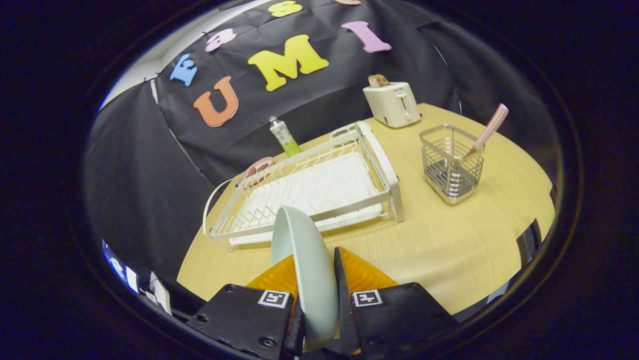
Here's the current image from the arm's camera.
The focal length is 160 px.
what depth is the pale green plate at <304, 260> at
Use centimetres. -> 8.9 centimetres
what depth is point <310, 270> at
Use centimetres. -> 8.4 centimetres
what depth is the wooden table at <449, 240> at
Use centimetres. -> 15.4 centimetres
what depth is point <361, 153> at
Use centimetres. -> 42.5 centimetres
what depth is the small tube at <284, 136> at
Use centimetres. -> 56.1 centimetres
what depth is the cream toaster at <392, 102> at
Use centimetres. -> 39.5 centimetres
